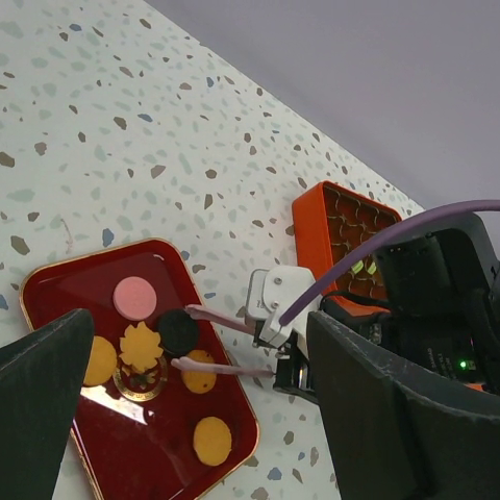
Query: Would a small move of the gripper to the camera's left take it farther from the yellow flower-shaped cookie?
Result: no
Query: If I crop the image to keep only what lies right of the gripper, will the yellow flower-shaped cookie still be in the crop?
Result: no
